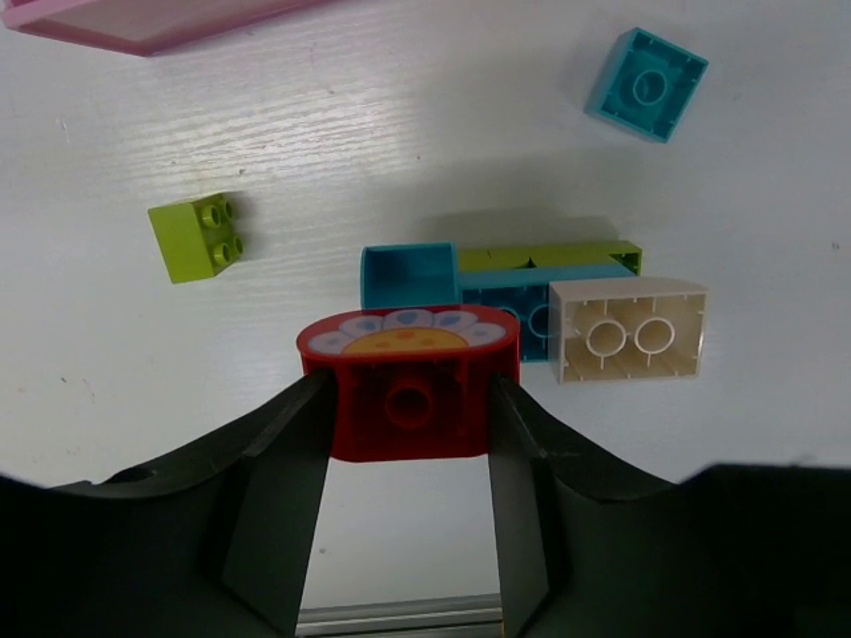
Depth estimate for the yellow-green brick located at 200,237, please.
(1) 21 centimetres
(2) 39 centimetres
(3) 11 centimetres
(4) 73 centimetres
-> (1)
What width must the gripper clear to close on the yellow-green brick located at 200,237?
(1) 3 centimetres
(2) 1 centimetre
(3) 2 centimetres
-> (1)
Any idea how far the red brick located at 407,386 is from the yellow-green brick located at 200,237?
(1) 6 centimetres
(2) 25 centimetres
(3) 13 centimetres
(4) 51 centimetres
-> (3)
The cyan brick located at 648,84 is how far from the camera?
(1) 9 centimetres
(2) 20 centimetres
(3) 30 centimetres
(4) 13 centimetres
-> (2)
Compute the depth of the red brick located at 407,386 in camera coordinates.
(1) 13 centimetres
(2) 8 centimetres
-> (1)
